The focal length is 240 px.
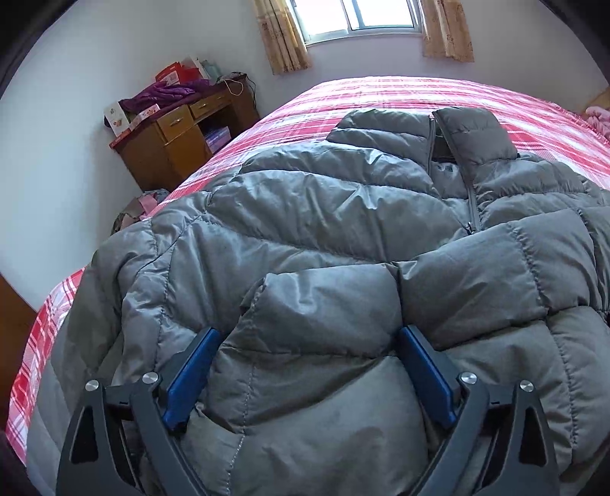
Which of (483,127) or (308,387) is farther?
(483,127)

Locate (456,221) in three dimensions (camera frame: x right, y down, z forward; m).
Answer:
(0.093, -0.026, 0.124)

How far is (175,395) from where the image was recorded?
61 mm

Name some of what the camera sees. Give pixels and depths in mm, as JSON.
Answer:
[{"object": "grey quilted puffer jacket", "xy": [323, 213], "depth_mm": 126}, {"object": "wooden desk", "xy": [178, 140], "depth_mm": 1120}, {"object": "red plaid bed", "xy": [401, 94], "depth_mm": 433}]

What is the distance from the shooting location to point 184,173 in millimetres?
1223

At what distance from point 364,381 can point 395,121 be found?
21.4 centimetres

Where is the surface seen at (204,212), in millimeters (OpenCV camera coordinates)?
(-63, -32, 138)

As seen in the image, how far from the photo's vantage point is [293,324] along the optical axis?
0.086 meters

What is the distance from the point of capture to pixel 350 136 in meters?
0.192

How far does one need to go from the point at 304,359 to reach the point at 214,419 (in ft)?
0.145

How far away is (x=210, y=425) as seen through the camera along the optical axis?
0.223 feet

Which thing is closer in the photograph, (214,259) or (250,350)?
(250,350)

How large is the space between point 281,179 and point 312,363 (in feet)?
0.356

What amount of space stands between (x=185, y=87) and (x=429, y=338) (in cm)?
172.9

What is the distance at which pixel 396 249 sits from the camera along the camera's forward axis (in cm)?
11.6

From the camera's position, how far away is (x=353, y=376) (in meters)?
0.082

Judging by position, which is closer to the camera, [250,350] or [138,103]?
[250,350]

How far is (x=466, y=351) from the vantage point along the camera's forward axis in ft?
0.248
